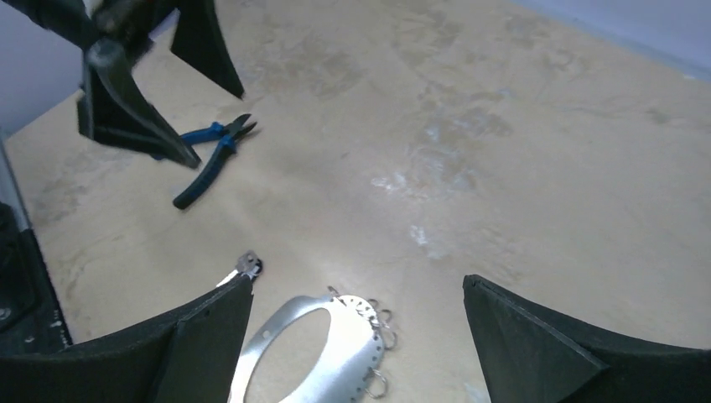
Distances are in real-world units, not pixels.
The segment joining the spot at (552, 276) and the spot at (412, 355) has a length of 14.9 centimeters.
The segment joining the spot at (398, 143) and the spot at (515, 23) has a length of 24.5 centimeters.
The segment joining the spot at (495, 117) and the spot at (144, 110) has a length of 35.6 centimeters.
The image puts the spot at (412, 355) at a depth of 32.7 centimeters.
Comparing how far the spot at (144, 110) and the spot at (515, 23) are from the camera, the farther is the spot at (515, 23).
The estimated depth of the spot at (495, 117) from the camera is 42.7 centimeters.
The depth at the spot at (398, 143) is 43.8 centimeters.
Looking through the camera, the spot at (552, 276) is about 33.4 centimeters away.
